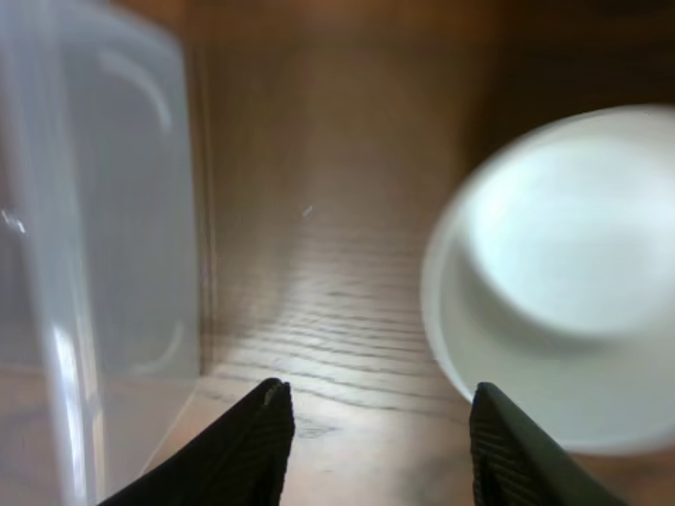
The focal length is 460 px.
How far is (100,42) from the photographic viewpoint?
0.20m

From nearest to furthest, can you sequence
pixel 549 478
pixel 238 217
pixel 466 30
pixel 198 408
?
pixel 549 478 < pixel 466 30 < pixel 238 217 < pixel 198 408

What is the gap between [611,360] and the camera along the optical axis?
0.18 meters

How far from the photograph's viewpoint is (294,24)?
0.18 m

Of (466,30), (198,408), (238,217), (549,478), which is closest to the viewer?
(549,478)

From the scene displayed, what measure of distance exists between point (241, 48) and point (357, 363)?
0.15m

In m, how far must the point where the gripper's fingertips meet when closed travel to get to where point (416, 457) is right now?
0.15

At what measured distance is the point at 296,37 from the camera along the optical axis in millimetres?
185

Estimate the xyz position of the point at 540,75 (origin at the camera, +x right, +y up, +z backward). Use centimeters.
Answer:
(8.0, 7.0, -17.3)

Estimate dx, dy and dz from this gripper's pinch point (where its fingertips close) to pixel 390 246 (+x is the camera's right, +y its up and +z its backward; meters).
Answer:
(0.016, 0.037, -0.107)

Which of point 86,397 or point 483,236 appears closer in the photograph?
point 483,236

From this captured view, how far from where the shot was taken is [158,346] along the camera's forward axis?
0.765ft

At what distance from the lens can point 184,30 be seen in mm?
192

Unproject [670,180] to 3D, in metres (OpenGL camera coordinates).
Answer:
(0.128, 0.028, -0.164)

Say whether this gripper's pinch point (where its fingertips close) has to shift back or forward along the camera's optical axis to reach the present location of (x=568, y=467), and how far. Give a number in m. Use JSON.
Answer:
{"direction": "back", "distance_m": 0.032}

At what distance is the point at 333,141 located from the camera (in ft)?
0.64

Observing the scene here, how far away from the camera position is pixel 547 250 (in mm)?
189

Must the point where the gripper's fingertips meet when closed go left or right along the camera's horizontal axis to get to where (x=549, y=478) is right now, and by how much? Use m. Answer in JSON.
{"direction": "right", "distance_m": 0.021}

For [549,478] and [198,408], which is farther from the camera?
[198,408]

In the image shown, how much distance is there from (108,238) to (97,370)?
0.07 m

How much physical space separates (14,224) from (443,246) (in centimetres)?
20.2

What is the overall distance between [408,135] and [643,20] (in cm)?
9.8

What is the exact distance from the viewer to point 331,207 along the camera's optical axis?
20.1 cm

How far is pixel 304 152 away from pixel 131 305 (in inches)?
4.50

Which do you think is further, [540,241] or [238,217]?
[238,217]

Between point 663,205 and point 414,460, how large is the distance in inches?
6.49

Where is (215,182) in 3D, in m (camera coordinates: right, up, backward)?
(-0.053, 0.031, -0.207)
